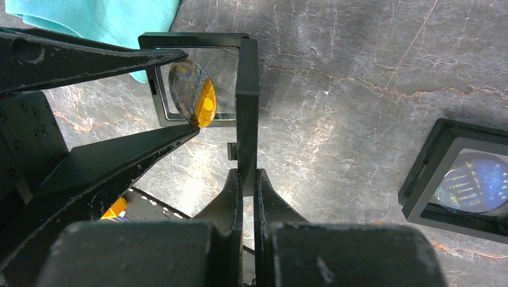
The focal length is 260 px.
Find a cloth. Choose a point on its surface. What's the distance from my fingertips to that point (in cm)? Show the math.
Where the fingertips would meet: pixel (249, 173), depth ≈ 15.0 cm
Cloth: pixel (106, 21), depth ≈ 20.5 cm
Forward = object depth - fingertip depth = 20.5 - 15.0 = 5.5 cm
Right of the fingertips ≈ -11.5 cm
Down from the fingertips ≈ -11.5 cm
Total distance = √(forward² + right² + down²) = √(5.5² + (-11.5)² + (-11.5)²) = 17.2 cm
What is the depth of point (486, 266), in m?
0.205
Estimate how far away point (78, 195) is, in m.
0.106
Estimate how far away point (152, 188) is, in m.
0.292
